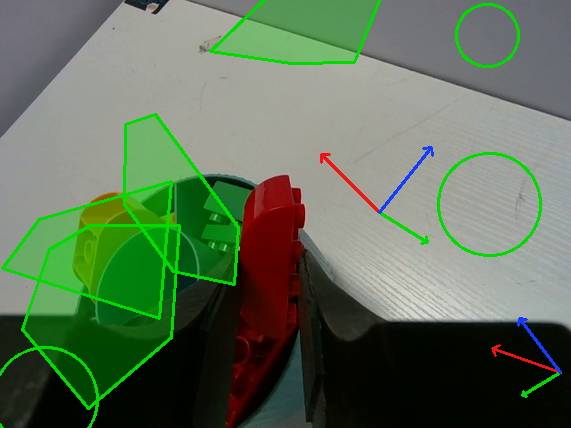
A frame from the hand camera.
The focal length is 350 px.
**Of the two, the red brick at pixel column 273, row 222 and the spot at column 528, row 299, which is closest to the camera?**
the red brick at pixel column 273, row 222

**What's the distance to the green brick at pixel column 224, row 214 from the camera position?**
20.4 cm

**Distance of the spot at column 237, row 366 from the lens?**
15.2 cm

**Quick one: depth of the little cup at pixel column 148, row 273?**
19.6 cm

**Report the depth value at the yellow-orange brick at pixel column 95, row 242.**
19.4 cm

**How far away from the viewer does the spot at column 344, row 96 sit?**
32.0 cm

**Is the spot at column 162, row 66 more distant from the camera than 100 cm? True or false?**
false

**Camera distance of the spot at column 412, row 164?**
26.9 cm

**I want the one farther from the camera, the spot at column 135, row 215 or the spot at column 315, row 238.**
the spot at column 315, row 238

